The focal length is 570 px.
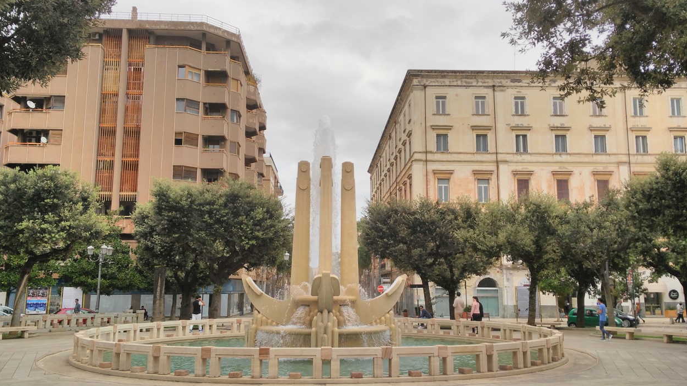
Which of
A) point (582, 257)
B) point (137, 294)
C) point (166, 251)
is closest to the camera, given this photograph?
point (582, 257)

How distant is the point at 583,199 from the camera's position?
1822 inches

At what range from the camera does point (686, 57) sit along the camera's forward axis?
434 inches

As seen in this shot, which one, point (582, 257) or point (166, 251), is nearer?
point (582, 257)

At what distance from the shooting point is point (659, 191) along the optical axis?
2240cm

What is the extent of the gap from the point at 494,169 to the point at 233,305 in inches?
1053

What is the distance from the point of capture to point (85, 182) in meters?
29.3

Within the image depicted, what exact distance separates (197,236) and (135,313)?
6.61m

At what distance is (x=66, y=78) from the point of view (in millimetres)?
46703

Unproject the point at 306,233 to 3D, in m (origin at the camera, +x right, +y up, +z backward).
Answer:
(-1.20, -1.33, -18.64)

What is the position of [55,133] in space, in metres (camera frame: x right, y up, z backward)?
(-23.03, 4.77, -45.92)

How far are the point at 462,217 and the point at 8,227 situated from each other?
25.0 metres

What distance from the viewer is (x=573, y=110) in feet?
160

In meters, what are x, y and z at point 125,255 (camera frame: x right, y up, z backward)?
(-15.71, -4.51, -41.43)

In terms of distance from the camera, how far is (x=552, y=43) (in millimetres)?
12821

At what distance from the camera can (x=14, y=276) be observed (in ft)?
134

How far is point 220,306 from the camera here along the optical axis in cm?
4831

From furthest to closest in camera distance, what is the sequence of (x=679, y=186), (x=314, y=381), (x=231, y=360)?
(x=679, y=186) > (x=231, y=360) > (x=314, y=381)

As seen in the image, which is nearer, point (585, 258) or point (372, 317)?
point (372, 317)

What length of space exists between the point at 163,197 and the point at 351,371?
2351 centimetres

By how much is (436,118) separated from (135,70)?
2555 cm

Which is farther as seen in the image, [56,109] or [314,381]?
[56,109]

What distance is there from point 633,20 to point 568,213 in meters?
20.8
